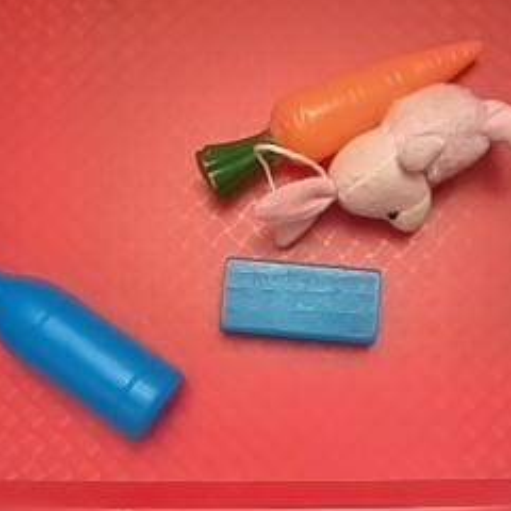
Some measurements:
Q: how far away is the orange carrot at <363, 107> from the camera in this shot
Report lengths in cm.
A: about 30.4 centimeters
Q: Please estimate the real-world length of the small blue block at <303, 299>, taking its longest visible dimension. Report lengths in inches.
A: about 2.7 inches
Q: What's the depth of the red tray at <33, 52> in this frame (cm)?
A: about 33.2 centimeters
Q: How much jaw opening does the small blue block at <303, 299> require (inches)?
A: about 1.3 inches
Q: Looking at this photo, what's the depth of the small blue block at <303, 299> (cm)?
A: about 30.8 centimeters
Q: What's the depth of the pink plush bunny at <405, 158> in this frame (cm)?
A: about 29.1 centimeters
